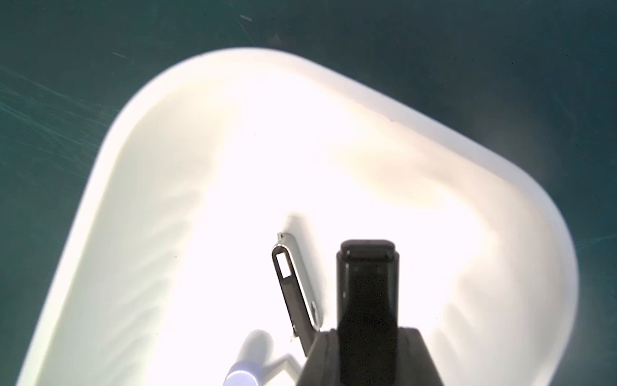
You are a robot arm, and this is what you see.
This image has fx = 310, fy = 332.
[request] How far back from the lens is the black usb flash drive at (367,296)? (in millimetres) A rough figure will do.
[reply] 83
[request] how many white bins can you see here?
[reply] just one
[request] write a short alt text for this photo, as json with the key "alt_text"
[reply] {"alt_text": "a black gripper reaching over a white plastic container with a few small objects inside, on a dark green surface"}
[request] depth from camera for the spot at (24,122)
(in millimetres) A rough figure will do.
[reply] 173
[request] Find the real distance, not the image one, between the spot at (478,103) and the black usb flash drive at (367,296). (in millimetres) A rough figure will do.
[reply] 123
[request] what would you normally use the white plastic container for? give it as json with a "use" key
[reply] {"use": "holding or storing small items"}
